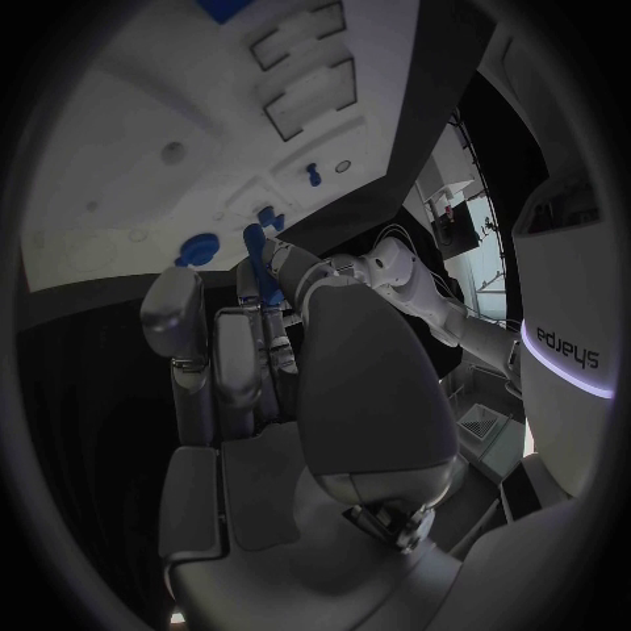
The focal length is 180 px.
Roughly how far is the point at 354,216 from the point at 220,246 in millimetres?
352

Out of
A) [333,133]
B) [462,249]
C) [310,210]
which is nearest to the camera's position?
[333,133]

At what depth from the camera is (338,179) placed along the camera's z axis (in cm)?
23.9

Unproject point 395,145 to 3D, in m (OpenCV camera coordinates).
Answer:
(0.123, -0.199, 0.197)

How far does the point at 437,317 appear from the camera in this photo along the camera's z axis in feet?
1.517

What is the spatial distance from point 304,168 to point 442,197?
185.3 centimetres

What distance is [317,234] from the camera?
0.466m

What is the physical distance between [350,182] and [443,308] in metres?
0.425

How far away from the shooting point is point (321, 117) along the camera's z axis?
0.387 ft

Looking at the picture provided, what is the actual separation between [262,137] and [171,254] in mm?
186

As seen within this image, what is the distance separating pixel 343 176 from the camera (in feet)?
0.779

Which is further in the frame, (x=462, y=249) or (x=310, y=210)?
(x=462, y=249)

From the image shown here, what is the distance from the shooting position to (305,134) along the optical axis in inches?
5.39

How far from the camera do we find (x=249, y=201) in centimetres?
20.3

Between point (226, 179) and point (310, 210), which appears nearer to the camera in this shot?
point (226, 179)

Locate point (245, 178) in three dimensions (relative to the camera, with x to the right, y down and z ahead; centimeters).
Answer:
(-7.1, -11.8, 16.2)

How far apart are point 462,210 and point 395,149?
1.663 m

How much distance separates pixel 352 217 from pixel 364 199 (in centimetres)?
9.3

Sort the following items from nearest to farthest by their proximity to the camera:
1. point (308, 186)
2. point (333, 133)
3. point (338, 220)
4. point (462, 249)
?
point (333, 133)
point (308, 186)
point (338, 220)
point (462, 249)

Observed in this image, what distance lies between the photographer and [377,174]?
26.8cm

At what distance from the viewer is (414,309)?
43.0cm

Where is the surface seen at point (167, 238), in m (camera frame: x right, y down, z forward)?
(-0.177, -0.075, 0.169)

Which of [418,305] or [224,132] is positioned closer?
[224,132]
